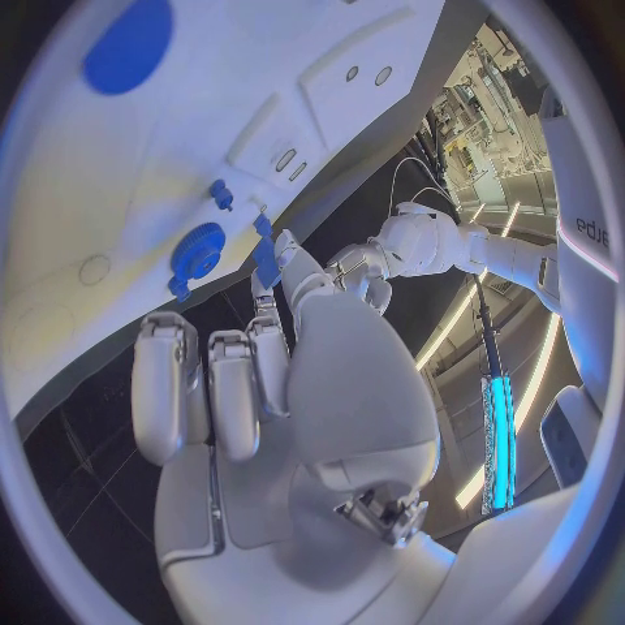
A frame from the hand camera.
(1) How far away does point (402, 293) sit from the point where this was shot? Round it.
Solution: 107cm
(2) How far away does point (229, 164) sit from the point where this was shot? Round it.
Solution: 11cm
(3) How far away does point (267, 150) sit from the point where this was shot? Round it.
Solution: 11cm
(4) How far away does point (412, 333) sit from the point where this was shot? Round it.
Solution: 116cm
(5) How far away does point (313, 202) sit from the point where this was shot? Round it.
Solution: 35cm
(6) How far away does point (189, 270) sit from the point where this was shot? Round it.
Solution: 15cm
